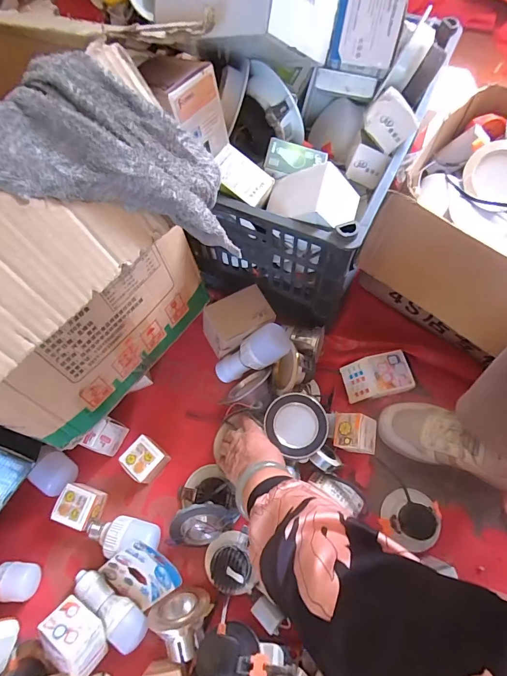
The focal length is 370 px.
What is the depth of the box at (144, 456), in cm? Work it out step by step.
Edges: (157, 446), (129, 476)
True size ≈ 6.8 cm
Size in pixels = √((157 − 129)² + (476 − 446)²) = 41 px
Depth = focal length × true size / size in pixels = 370 × 6.8 / 41 = 61.4 cm
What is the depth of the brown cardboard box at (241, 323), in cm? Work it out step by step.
Edges: (205, 337), (266, 299)
True size ≈ 12.2 cm
Size in pixels = √((266 − 205)² + (337 − 299)²) = 72 px
Depth = focal length × true size / size in pixels = 370 × 12.2 / 72 = 62.7 cm
